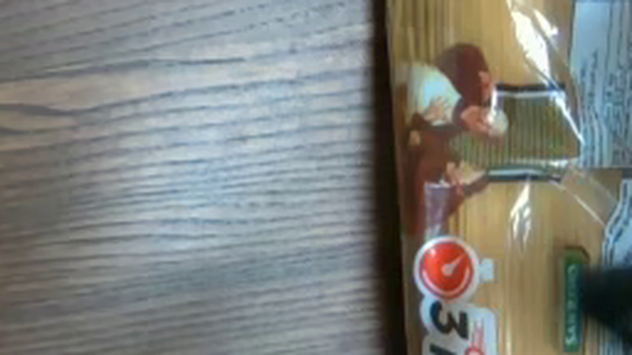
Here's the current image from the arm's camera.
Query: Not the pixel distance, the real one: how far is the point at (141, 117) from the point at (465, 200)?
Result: Approx. 105 millimetres.
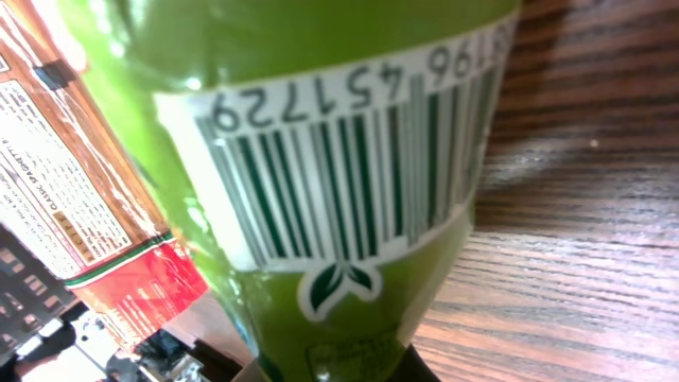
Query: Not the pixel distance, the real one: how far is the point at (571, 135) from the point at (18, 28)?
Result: Approx. 162 millimetres.
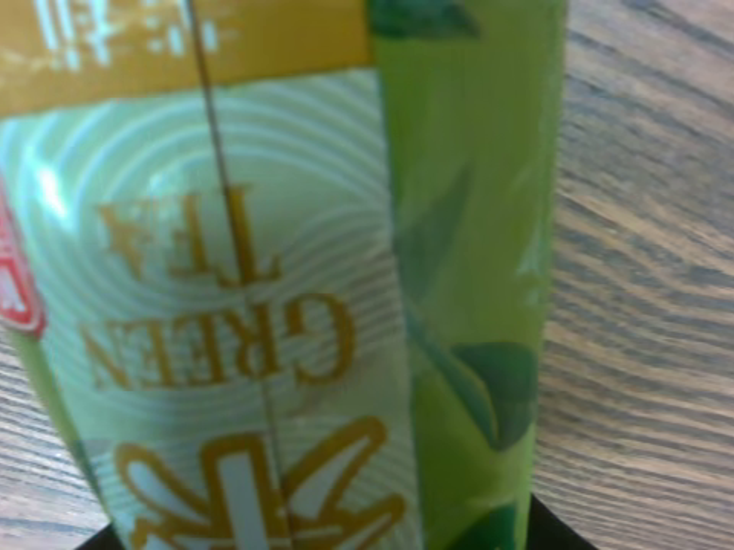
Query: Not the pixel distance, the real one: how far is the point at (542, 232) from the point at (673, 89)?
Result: Approx. 28 millimetres.
